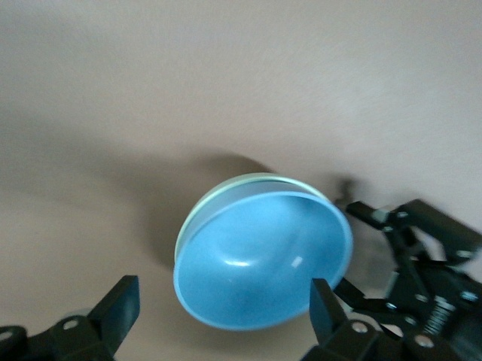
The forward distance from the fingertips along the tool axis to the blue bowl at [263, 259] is 10.8 cm.
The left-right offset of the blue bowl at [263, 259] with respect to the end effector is 2.9 cm right.
